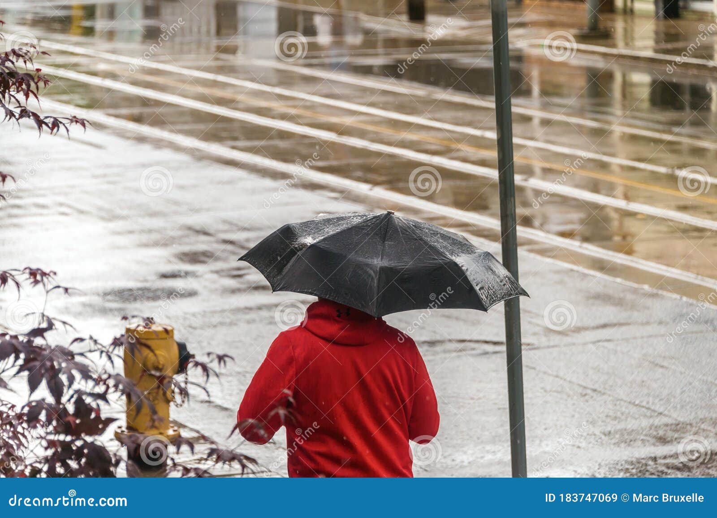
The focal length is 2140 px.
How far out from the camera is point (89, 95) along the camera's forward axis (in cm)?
3919

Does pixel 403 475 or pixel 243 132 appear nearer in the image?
pixel 403 475

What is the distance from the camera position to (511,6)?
69562mm

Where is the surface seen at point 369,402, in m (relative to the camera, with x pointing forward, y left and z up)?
(7.48, -0.04, -0.50)

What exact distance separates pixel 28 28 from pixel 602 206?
34.1 metres

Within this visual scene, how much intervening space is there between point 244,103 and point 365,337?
32.1 meters

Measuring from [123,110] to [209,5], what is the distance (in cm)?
3388

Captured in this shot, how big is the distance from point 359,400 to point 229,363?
30.1 ft

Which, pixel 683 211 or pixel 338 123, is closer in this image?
pixel 683 211

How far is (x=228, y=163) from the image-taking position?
30.2 metres

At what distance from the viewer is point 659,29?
59375 mm

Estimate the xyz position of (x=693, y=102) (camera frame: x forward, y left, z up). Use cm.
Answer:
(4056, -635, 297)

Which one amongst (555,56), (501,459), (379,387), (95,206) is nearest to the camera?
(379,387)

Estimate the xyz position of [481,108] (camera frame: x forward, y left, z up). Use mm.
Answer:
(39125, -2242, 2746)

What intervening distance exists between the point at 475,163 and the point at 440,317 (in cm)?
1214

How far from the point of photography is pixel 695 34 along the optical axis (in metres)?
57.4

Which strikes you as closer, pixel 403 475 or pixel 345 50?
pixel 403 475

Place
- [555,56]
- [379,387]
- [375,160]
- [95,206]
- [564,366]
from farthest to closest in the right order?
[555,56], [375,160], [95,206], [564,366], [379,387]

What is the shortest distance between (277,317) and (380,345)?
11.2 metres

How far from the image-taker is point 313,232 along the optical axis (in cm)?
827

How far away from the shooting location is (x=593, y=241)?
23.4m

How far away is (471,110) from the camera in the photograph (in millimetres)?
38781

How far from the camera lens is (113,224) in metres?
24.2
